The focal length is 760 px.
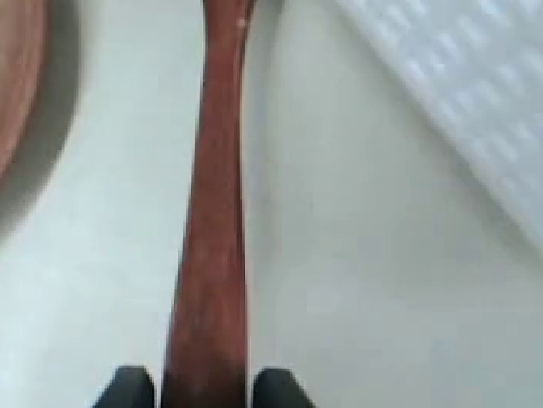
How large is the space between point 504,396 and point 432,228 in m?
0.040

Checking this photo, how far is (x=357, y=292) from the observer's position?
0.575 feet

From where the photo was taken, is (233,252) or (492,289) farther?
(492,289)

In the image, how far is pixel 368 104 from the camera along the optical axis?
0.179 meters

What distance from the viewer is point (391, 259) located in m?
0.176

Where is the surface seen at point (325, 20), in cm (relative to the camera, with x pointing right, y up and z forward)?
(1.2, 4.2, 17.9)

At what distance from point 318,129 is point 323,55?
0.017 metres

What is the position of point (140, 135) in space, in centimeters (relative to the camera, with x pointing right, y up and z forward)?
(-3.0, 1.6, 17.4)

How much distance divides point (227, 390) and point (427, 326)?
7.5 centimetres

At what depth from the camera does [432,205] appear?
17.8 centimetres

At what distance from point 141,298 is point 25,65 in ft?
0.188

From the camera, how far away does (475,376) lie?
17.6 cm

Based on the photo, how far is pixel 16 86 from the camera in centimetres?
15.2

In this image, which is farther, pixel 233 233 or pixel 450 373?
pixel 450 373

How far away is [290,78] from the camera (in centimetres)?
17.8

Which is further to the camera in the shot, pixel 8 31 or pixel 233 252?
pixel 8 31

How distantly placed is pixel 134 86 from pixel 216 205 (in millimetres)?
60

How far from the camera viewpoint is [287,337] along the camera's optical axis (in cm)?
17.3

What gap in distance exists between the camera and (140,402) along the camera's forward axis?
0.101 metres

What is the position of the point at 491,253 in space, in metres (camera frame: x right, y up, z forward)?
(0.048, -0.011, 0.178)

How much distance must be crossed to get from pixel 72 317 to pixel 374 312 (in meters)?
0.069
